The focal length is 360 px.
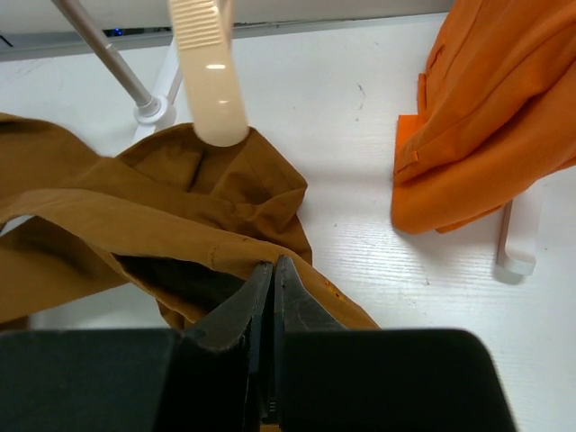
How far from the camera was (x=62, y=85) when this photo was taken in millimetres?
636

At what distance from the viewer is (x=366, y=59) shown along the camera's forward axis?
0.52 meters

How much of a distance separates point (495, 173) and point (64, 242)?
45.6cm

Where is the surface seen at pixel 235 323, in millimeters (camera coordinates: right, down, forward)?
(-12, 24, 81)

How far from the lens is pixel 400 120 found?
0.46 metres

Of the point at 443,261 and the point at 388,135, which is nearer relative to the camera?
the point at 443,261

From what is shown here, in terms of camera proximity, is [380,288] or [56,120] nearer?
[380,288]

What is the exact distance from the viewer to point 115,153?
1.797ft

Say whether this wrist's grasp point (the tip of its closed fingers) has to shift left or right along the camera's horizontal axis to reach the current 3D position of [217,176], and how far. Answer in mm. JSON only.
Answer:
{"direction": "left", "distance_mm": 90}

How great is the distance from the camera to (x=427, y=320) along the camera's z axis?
14.65 inches

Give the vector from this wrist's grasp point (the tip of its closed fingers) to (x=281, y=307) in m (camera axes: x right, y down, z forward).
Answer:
(0.003, 0.004, -0.057)

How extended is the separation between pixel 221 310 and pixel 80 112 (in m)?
0.65

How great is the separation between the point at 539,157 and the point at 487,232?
19.5 cm

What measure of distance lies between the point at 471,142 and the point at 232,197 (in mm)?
265

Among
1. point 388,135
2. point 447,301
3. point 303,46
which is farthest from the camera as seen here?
point 303,46

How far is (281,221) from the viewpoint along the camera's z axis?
41.9cm

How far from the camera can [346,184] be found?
44.9 centimetres

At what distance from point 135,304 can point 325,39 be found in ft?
1.54

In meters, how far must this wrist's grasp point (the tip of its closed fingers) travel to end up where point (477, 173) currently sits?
0.20

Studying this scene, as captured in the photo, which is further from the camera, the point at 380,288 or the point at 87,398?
the point at 380,288

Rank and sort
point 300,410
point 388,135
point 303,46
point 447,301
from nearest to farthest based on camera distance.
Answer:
point 300,410 < point 447,301 < point 388,135 < point 303,46

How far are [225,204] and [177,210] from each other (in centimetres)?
5.9

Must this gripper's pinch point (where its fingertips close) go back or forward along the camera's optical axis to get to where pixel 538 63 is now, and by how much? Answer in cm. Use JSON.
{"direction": "forward", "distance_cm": 7.6}

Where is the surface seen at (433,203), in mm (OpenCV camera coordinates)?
(136, -14, 337)

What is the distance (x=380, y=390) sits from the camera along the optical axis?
30mm

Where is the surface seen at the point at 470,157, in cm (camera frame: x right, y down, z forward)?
(16.1, -5.5, 31.5)

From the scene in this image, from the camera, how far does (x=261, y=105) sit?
0.52m
